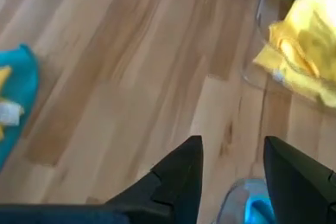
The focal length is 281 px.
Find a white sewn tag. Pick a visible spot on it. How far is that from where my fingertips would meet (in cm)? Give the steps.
Where the fingertips would meet: at (237, 151), depth ≈ 11.0 cm
White sewn tag: at (2, 113), depth ≈ 28.5 cm
Forward = object depth − fingertip depth = 28.5 − 11.0 = 17.5 cm
Right of the fingertips ≈ -22.5 cm
Down from the fingertips ≈ -0.7 cm
Total distance = √(forward² + right² + down²) = √(17.5² + (-22.5)² + (-0.7)²) = 28.5 cm
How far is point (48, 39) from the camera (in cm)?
36.2
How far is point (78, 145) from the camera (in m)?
0.32
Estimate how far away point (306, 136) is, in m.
0.40
